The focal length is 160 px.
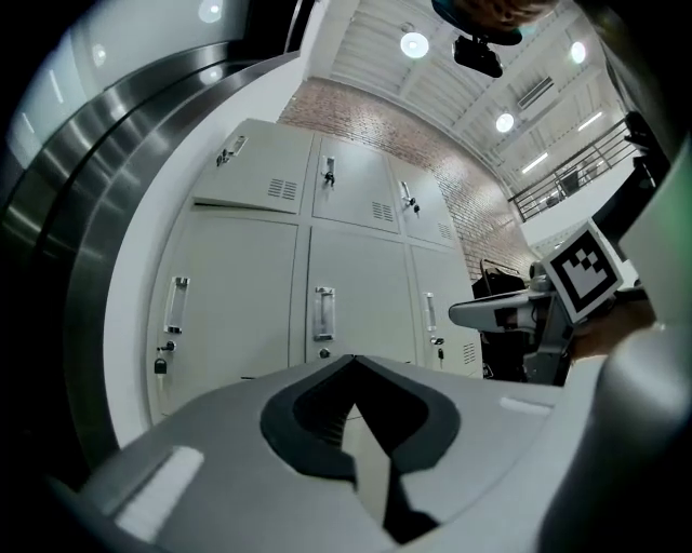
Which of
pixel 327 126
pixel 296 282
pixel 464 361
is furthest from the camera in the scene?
pixel 327 126

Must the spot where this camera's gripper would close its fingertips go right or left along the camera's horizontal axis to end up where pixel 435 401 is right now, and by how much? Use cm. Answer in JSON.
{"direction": "right", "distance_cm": 2.6}

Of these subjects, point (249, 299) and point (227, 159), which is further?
point (227, 159)

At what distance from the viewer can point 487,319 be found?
143 mm

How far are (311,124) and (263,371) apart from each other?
1918 mm

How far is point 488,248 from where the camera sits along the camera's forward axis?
1597 millimetres

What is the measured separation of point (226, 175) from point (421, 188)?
704mm

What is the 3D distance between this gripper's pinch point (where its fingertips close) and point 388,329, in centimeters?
27.2

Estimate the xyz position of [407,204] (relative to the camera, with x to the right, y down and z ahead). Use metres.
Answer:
(0.212, -0.249, 0.540)

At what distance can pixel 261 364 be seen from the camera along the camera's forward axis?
0.250 meters

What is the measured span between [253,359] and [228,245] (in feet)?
0.759

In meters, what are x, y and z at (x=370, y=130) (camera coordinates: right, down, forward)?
(0.267, -1.720, 1.562)

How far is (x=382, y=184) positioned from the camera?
0.529 metres

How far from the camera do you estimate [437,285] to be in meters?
0.458

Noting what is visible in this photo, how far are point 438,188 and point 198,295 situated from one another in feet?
3.191

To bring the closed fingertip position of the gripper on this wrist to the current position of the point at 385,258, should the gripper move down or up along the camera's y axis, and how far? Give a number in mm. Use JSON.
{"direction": "up", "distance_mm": 94}

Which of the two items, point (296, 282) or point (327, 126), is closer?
point (296, 282)

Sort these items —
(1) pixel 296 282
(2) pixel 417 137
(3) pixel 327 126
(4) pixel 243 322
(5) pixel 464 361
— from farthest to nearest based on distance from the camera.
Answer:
(2) pixel 417 137 > (3) pixel 327 126 > (5) pixel 464 361 > (1) pixel 296 282 > (4) pixel 243 322

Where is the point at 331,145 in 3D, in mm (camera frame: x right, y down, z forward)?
(-62, -483, 516)

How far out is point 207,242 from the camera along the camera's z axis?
0.278m

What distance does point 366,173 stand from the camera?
520 millimetres

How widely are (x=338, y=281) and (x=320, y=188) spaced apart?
10.78 inches

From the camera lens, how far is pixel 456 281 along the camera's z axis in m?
0.501

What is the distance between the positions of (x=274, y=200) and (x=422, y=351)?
52.6 cm

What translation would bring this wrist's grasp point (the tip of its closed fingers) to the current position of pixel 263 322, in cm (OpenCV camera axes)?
(-16.5, 3.7, 16.6)

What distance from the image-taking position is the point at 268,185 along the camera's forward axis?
1.202 ft

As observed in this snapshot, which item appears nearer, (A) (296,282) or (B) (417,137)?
(A) (296,282)
